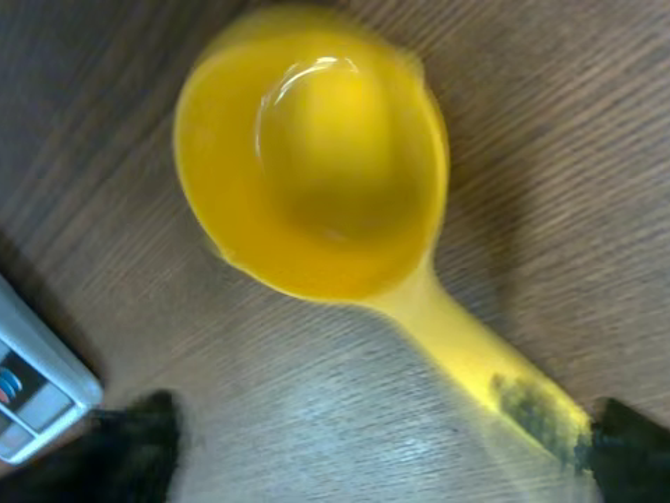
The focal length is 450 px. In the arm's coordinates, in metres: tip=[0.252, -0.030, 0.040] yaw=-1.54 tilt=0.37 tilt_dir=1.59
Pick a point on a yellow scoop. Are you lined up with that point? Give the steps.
Yellow scoop: at (313, 140)
Where the gripper would land: (453, 300)
Error right in the picture ≈ -0.041 m
Error up in the picture ≈ 0.047 m
Picture right, in the arm's axes = (cos(yaw), sin(yaw)) = (cos(-1.54), sin(-1.54)) = (0.031, -1.000)
Picture up, in the arm's axes = (-sin(yaw), cos(yaw)) = (1.000, 0.031)
Move = error right × picture right + error up × picture up = -0.041 × (0.031, -1.000) + 0.047 × (1.000, 0.031) = (0.046, 0.042) m
Goal = tip + move = (0.252, -0.030) + (0.046, 0.042) = (0.298, 0.012) m
Distance to move = √(0.046² + 0.042²) = 0.062 m
Lined up (within 0.02 m)? 0.062 ≥ 0.02, so no
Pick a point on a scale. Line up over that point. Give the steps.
Scale: at (24, 390)
Where the gripper would land: (453, 300)
Error right in the picture ≈ -0.227 m
Error up in the picture ≈ -0.099 m
Picture right, in the arm's axes = (cos(yaw), sin(yaw)) = (cos(-1.54), sin(-1.54)) = (0.031, -1.000)
Picture up, in the arm's axes = (-sin(yaw), cos(yaw)) = (1.000, 0.031)
Move = error right × picture right + error up × picture up = -0.227 × (0.031, -1.000) + (-0.099) × (1.000, 0.031) = (-0.106, 0.224) m
Goal = tip + move = (0.252, -0.030) + (-0.106, 0.224) = (0.146, 0.194) m
Distance to move = √((-0.106)² + 0.224²) = 0.248 m
Lined up already (within 0.02 m)? 0.248 ≥ 0.02, so no
